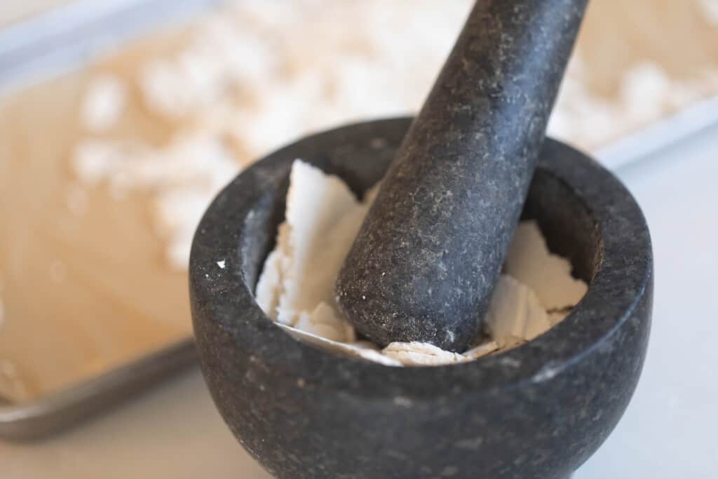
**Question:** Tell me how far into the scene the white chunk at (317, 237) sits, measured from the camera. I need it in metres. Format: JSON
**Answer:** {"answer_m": 0.400}

